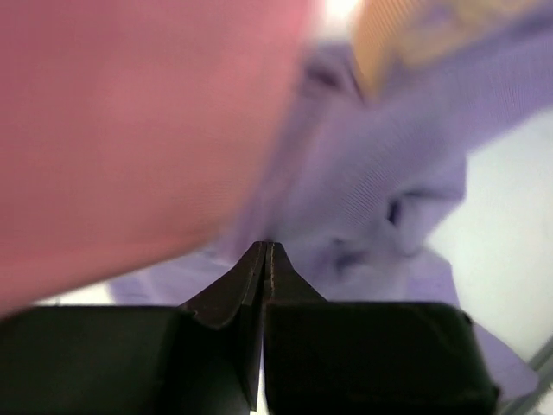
camera depth of point [452, 77]: 176 mm
Euclidean point [329, 106]–point [406, 156]: 51 mm
closer: point [329, 106] or point [57, 248]: point [329, 106]
Distance (point [393, 261], point [305, 135]): 97 mm
